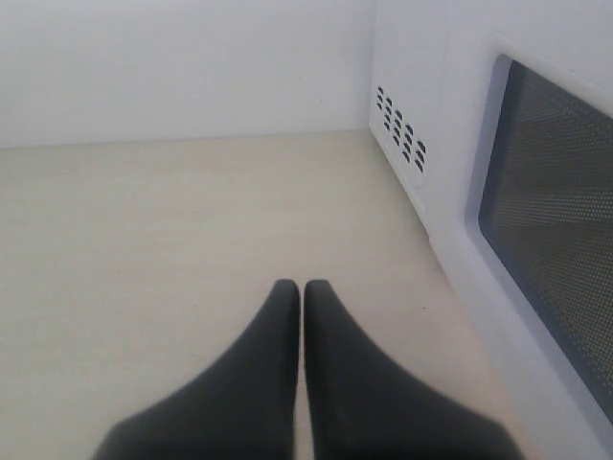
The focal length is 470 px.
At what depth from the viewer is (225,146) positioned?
0.64 meters

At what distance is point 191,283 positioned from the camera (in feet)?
1.33

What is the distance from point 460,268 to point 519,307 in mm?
76

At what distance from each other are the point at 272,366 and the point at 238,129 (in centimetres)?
59.2

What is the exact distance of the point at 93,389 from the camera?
0.32m

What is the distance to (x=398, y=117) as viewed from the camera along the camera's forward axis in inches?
19.81

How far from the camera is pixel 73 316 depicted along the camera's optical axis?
1.233ft

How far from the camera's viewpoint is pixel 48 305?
388 millimetres

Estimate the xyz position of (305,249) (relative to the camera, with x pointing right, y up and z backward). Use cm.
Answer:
(0.0, -3.8, -44.2)

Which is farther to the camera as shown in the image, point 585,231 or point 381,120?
point 381,120

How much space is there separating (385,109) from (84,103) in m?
0.38

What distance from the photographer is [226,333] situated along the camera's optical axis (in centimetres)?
35.8

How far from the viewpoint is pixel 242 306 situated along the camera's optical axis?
381 millimetres

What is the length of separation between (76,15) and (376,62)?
1.162ft

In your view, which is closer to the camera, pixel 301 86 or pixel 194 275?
pixel 194 275

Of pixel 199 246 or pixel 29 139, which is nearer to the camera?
pixel 199 246

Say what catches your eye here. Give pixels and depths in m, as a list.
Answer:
- table (144,240): 0.461 m

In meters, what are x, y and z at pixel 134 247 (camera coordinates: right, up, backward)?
(-0.162, -0.037, -0.451)
